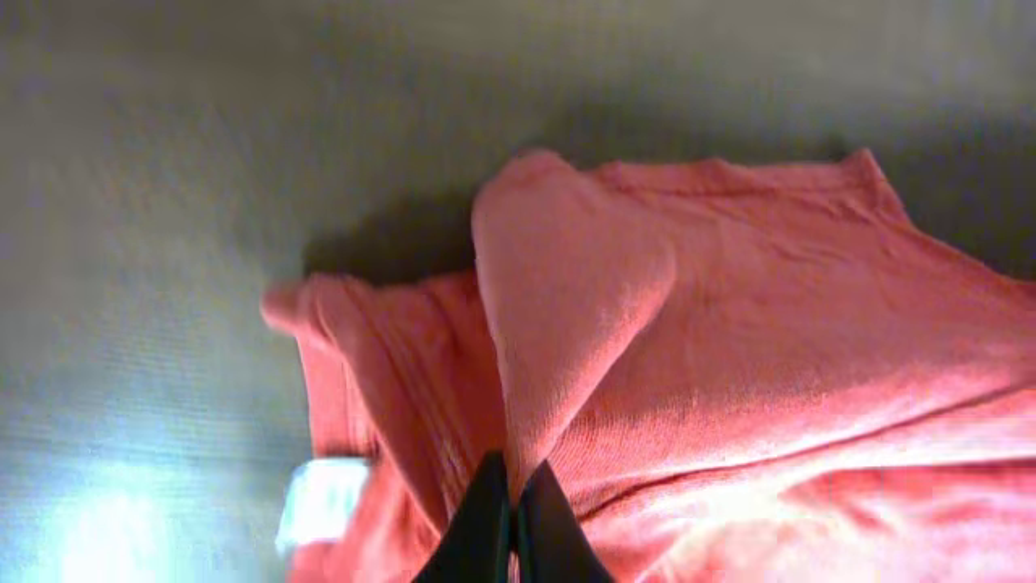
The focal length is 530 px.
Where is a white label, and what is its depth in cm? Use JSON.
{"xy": [326, 496], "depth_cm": 21.3}
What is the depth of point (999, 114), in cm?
22.7
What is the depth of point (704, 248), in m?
0.206
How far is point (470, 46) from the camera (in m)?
0.185
